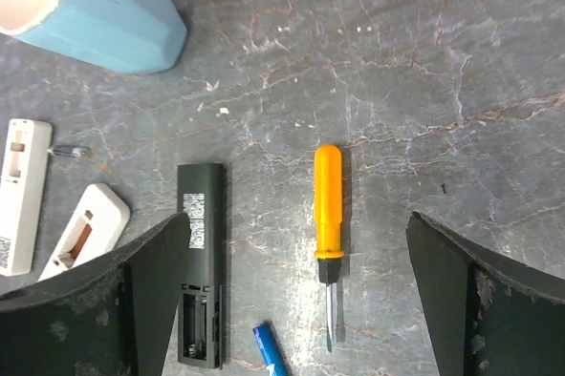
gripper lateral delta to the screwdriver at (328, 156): right: 19 mm
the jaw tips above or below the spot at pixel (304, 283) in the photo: above
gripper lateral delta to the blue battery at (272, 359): left: 19 mm
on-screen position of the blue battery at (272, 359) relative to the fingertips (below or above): below
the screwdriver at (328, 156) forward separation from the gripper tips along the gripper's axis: 81 mm
